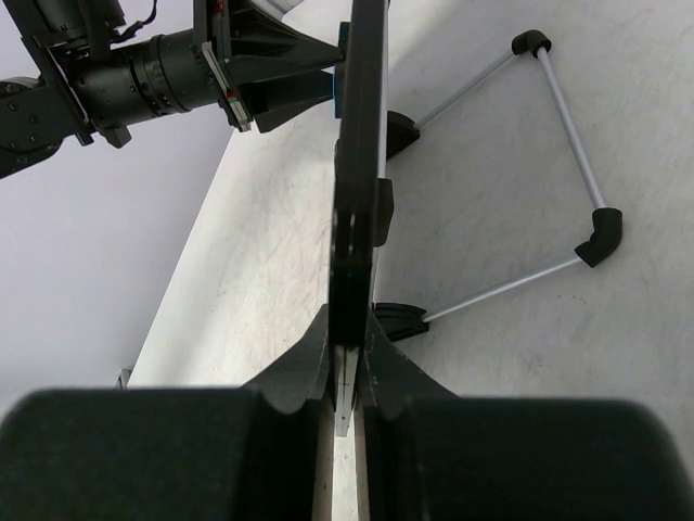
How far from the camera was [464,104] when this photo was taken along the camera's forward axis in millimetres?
287

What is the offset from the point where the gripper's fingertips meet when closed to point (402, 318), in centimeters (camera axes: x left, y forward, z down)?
(-3.4, 10.2, 1.3)

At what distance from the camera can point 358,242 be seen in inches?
2.80

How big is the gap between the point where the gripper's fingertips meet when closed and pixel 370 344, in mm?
46

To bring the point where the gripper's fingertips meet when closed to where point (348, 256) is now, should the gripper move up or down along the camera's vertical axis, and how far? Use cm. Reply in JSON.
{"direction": "up", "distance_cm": 1.9}

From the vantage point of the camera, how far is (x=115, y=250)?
0.72 meters

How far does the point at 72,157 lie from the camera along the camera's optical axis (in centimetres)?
65.8

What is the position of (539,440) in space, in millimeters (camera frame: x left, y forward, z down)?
(-14, 31, 13)

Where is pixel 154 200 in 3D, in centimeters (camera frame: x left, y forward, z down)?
(33.7, 73.3, -11.5)

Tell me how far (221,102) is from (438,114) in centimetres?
16.4

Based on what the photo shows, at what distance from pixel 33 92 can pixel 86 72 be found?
4.0 centimetres

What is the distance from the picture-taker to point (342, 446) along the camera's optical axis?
0.874ft

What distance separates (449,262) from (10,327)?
0.73m

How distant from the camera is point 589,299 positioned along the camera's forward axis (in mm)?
182

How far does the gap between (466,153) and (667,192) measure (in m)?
0.12

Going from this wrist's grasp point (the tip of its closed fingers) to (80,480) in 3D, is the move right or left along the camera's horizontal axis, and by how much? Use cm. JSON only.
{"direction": "left", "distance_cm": 1.7}

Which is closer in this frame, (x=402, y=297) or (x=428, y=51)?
(x=402, y=297)

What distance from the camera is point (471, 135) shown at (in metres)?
0.27

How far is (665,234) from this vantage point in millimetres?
169

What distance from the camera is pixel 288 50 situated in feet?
1.02

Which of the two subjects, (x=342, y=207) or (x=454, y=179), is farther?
(x=454, y=179)

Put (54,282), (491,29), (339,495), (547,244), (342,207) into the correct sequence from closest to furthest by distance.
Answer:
(342,207)
(547,244)
(339,495)
(491,29)
(54,282)

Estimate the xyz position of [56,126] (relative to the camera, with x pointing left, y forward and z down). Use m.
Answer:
(0.218, 0.313, -0.104)

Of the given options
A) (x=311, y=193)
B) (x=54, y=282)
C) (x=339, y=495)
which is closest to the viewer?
(x=339, y=495)

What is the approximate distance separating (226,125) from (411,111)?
20.87 inches

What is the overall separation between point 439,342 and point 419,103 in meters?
0.19
